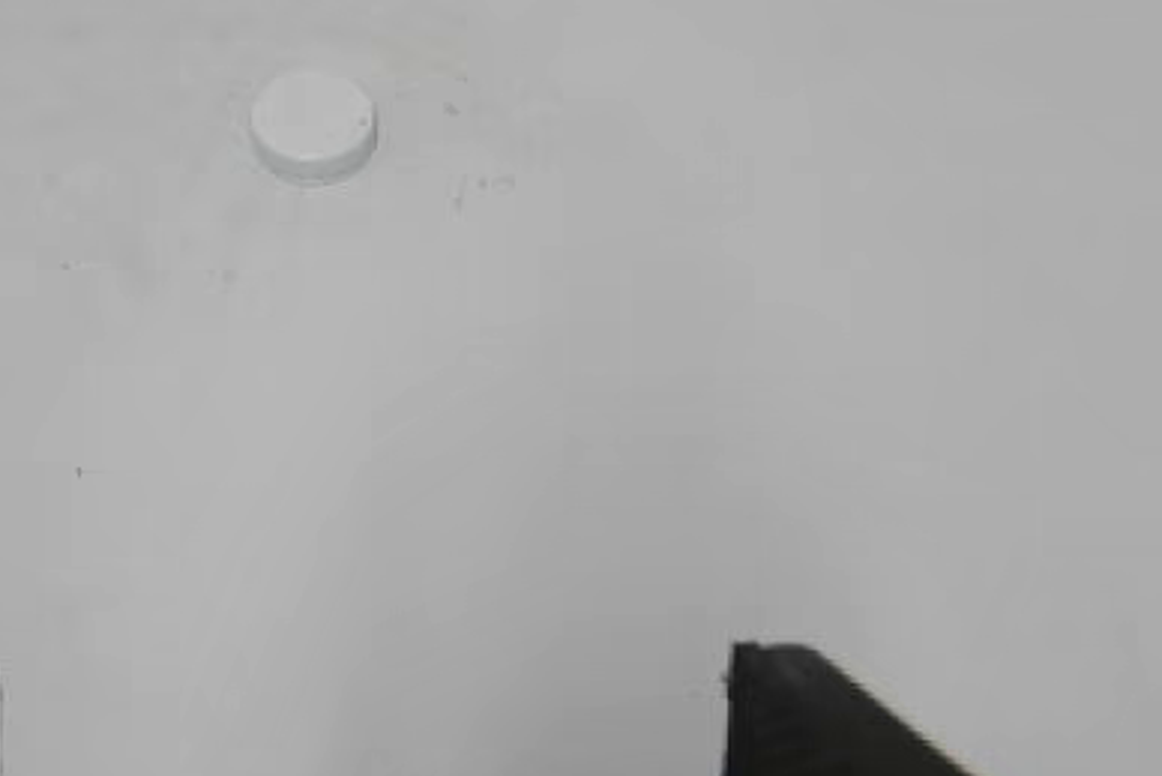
The white cap at 315,121 lies at roughly 46.2cm from the camera.
The white cap at 315,121 is roughly 3.8cm across.
